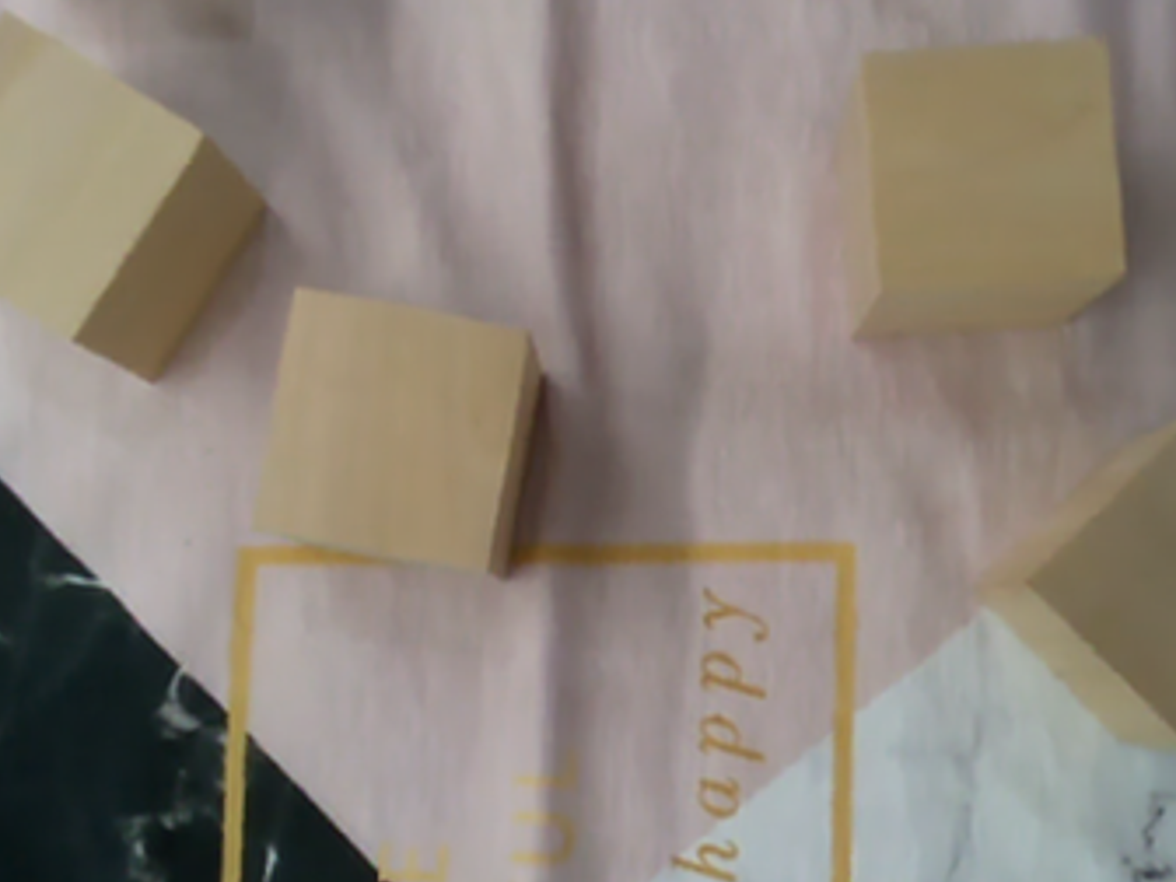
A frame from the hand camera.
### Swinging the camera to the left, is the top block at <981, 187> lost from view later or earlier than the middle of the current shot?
earlier

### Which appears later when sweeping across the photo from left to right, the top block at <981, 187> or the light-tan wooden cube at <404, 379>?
the top block

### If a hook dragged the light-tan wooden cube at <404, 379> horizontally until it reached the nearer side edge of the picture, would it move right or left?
left

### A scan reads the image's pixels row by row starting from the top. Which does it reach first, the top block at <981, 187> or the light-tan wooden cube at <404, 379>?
the top block

